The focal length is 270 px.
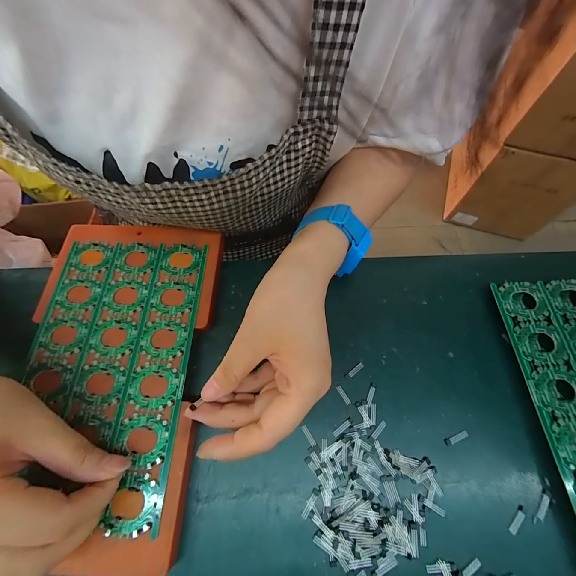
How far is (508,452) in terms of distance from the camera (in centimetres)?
18.5

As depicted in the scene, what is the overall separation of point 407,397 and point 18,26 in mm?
315

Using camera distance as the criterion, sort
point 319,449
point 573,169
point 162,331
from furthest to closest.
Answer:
1. point 573,169
2. point 162,331
3. point 319,449

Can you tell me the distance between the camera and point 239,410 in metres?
0.167

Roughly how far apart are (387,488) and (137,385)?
188mm

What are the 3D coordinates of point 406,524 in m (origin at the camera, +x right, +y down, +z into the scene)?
(0.076, 0.151, 0.172)

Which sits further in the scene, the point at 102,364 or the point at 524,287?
the point at 524,287

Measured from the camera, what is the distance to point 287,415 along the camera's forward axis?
0.145 metres

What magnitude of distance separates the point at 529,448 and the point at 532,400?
1.27 inches

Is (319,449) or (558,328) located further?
(558,328)

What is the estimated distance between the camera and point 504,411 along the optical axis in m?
0.194

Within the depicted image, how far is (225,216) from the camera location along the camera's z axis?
0.207 metres

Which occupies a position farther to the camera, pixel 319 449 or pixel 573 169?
pixel 573 169

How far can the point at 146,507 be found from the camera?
0.166 meters

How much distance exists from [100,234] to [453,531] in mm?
353

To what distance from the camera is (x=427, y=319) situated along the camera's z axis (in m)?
0.225

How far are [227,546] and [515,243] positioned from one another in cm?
123.4

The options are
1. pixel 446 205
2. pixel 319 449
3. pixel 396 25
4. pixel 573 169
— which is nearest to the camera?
pixel 396 25

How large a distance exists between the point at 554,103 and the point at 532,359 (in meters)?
1.008

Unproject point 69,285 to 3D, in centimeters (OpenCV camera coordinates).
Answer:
(-18.4, -0.2, 22.5)

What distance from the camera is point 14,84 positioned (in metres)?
0.146

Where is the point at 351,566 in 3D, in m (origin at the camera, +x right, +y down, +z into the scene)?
(0.039, 0.171, 0.165)

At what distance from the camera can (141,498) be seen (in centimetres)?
16.9
